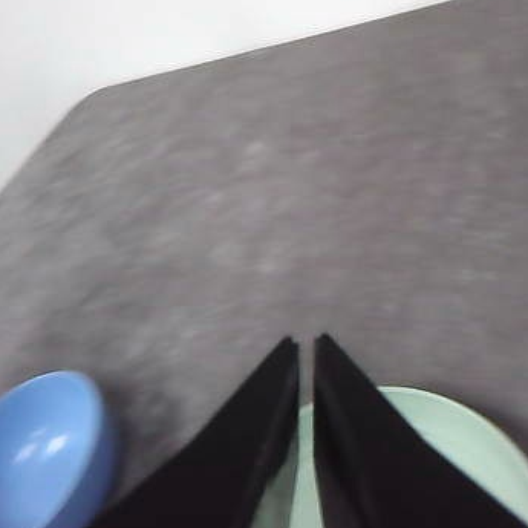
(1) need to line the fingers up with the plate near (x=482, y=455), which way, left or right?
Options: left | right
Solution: right
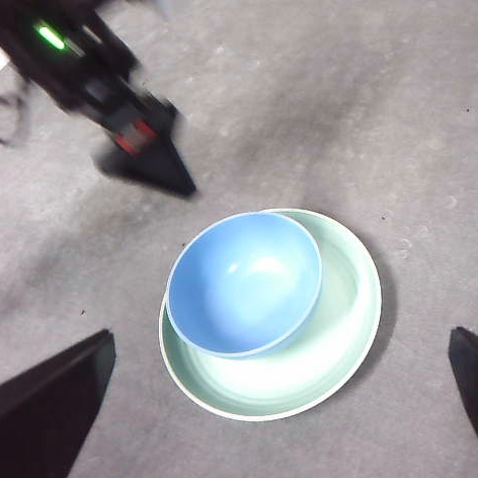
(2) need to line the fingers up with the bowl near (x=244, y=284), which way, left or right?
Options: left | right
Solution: left
